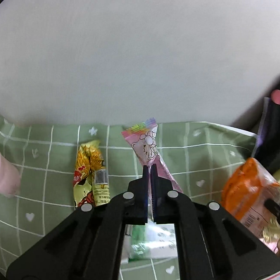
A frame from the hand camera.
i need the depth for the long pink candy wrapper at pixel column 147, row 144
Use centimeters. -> Roughly 11.9 cm.
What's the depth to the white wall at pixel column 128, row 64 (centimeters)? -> It's about 14.9 cm away.
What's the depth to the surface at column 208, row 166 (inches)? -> Around 9.0 in.
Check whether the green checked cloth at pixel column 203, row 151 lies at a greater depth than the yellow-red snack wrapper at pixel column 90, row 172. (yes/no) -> Yes.
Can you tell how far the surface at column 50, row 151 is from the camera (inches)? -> Close to 6.8 in.
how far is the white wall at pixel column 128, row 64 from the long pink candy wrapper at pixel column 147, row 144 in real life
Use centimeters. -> About 10.6 cm, straight-line.
